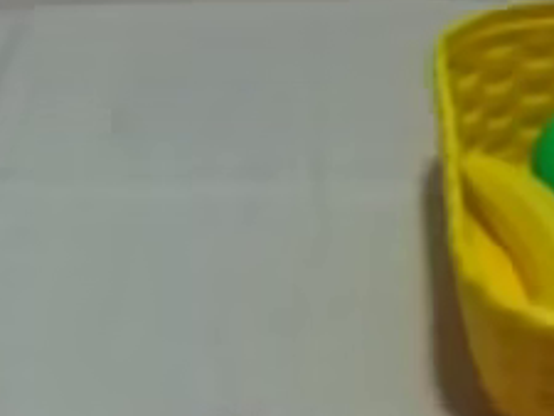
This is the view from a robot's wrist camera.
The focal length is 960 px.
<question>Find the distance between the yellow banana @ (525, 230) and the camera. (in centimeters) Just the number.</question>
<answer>43.8</answer>
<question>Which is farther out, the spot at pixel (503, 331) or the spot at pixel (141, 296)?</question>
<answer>spot at pixel (141, 296)</answer>
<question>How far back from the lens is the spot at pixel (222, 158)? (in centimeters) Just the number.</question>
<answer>53.0</answer>
